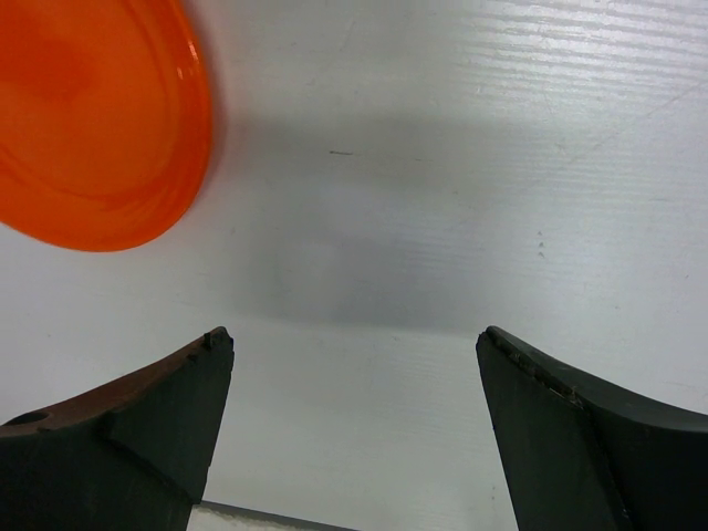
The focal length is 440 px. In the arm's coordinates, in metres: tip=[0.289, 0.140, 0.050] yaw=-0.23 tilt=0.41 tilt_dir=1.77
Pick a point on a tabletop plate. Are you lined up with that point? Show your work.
Tabletop plate: pixel (89, 122)
Going straight down, the gripper lands at: (378, 257)
Gap right in the picture: about -0.129 m
Gap up in the picture: about 0.060 m
Picture right, in the arm's axes = (cos(yaw), sin(yaw)) = (cos(-0.23), sin(-0.23)) = (0.974, -0.228)
Picture up, in the arm's axes = (-sin(yaw), cos(yaw)) = (0.228, 0.974)
Move = gap right * picture right + gap up * picture up = -0.129 * (0.974, -0.228) + 0.060 * (0.228, 0.974) = (-0.112, 0.088) m
Target = tip + move = (0.289, 0.140) + (-0.112, 0.088) = (0.177, 0.228) m
Length of the move = sqrt((-0.112)^2 + 0.088^2) = 0.142 m
Lined up (within 0.02 m)? 0.142 >= 0.02, so no
